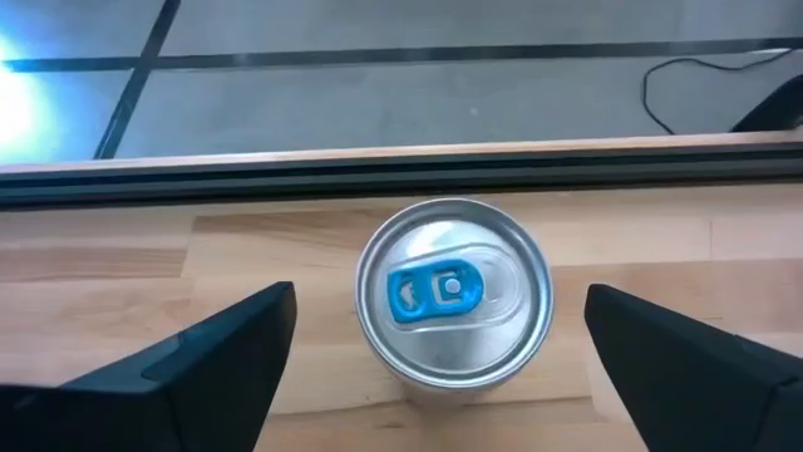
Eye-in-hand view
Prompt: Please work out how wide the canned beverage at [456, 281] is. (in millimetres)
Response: 54 mm

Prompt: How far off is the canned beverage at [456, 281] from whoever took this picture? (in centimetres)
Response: 11.1 cm

